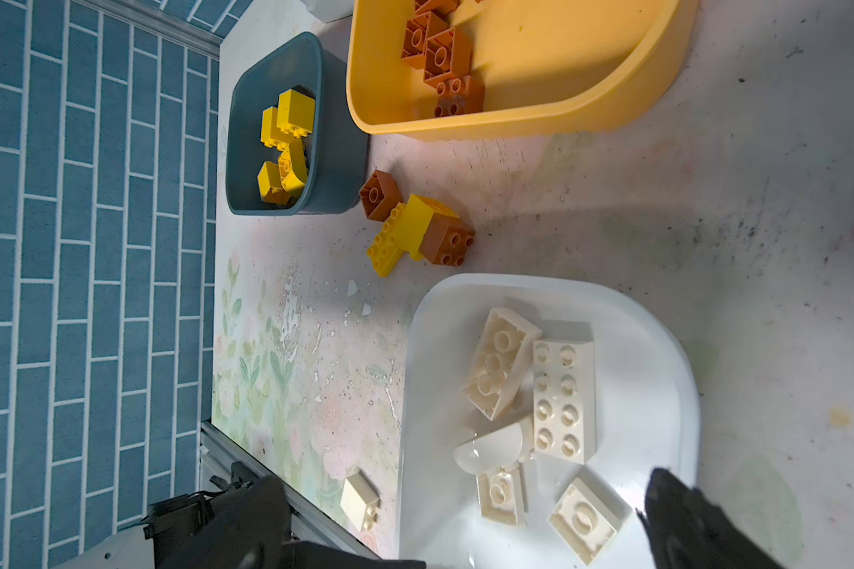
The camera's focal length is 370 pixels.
(1) Is the fingertip distance to the yellow tub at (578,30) shorter than 20 in? (yes/no)
Solution: yes
